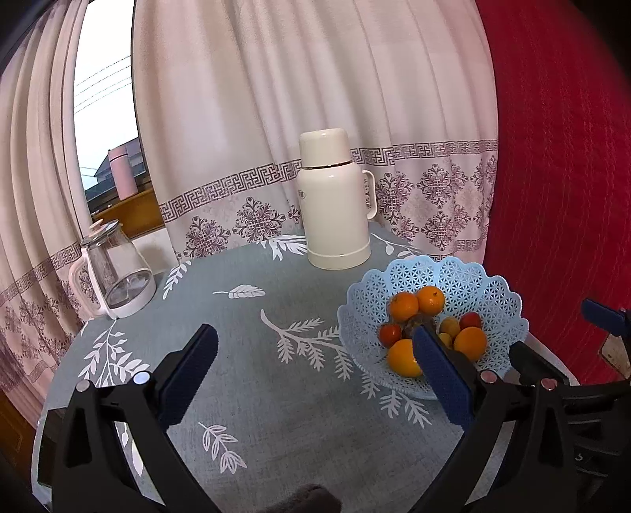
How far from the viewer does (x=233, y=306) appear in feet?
1.26

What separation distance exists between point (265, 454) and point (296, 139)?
2.147 feet

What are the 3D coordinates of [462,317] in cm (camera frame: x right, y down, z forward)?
(17.9, 7.0, 24.8)

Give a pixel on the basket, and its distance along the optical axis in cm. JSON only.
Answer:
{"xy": [501, 292], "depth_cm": 23.1}

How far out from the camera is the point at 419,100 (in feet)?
1.94

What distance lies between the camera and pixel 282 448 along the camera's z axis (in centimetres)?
17.5

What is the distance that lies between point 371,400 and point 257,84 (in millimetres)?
674

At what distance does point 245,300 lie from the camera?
39.5 centimetres

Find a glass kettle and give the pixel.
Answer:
[114, 268]

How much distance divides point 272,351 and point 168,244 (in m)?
0.52

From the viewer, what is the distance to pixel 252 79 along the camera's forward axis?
476 millimetres

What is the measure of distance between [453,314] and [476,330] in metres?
0.07

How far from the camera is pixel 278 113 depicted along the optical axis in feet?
1.80

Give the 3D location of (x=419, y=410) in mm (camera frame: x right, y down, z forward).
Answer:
(101, 145, 183)

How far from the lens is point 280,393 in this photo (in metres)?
0.23

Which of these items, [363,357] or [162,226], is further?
[162,226]

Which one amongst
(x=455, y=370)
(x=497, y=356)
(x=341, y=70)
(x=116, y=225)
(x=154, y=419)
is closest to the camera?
(x=154, y=419)

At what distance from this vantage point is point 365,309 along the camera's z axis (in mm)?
296

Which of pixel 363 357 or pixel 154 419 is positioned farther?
pixel 363 357
